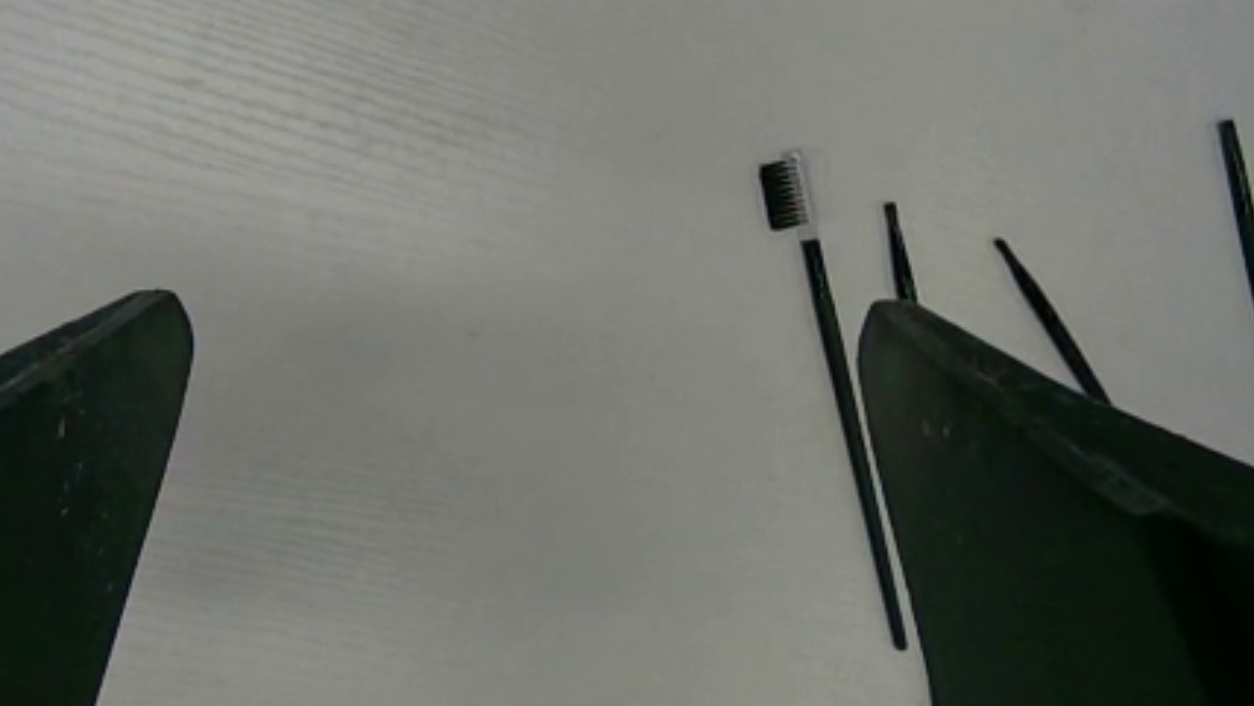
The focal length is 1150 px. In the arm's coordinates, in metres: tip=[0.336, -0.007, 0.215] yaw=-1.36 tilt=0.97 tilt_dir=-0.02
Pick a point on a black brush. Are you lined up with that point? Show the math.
Black brush: at (783, 183)
Going straight down, the gripper lands at: (339, 275)
Offset right in the picture ≈ 0.142 m
Offset up in the picture ≈ 0.029 m
Picture right, in the arm's axes = (cos(yaw), sin(yaw)) = (cos(-1.36), sin(-1.36)) = (0.209, -0.978)
Picture up, in the arm's axes = (-sin(yaw), cos(yaw)) = (0.978, 0.209)
Move = offset right × picture right + offset up × picture up = 0.142 × (0.209, -0.978) + 0.029 × (0.978, 0.209) = (0.058, -0.133) m
New position = tip + move = (0.336, -0.007) + (0.058, -0.133) = (0.394, -0.140) m
Distance to move = √(0.058² + (-0.133)²) = 0.145 m
Lined up (within 0.02 m)? 0.145 ≥ 0.02, so no
